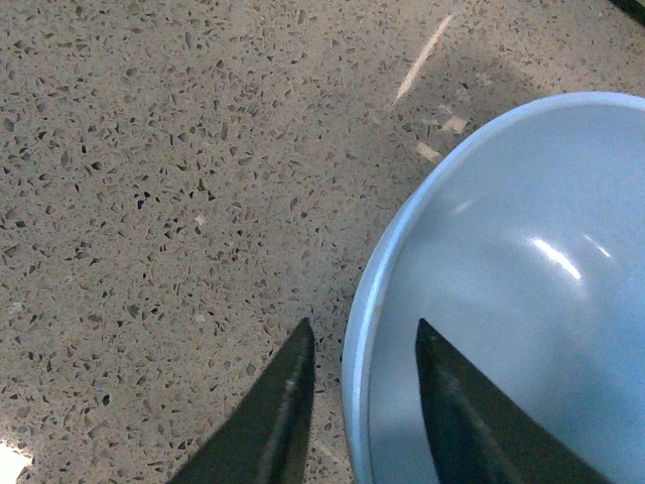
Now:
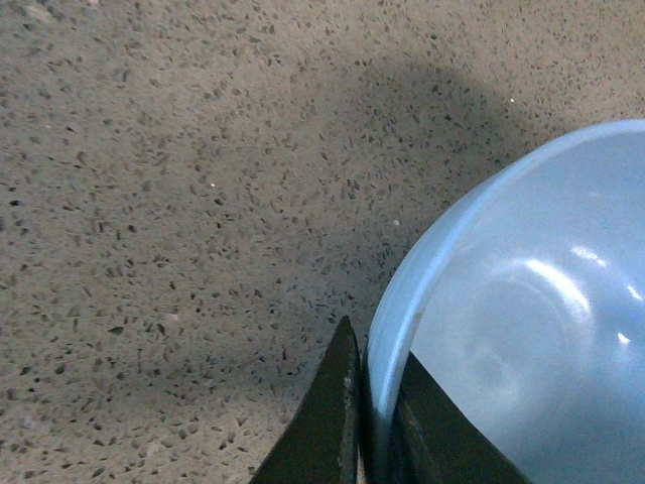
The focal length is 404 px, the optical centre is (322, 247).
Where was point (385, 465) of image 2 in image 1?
on the gripper
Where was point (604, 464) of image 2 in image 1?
out of view
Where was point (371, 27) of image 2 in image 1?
out of view
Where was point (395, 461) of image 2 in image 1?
on the gripper
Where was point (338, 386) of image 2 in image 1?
on the gripper
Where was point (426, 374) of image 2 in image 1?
on the gripper
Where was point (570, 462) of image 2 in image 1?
out of view
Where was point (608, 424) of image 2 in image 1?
out of view
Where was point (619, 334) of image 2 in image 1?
out of view
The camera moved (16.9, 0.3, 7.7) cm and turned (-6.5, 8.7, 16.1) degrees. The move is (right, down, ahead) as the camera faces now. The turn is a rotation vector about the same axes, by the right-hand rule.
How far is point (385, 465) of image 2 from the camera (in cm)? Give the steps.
In image 1: it moves with the camera, so can't triangulate
Depth ≈ 7.3 cm
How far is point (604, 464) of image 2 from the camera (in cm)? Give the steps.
In image 1: out of view, so can't triangulate
Depth ≈ 13.3 cm
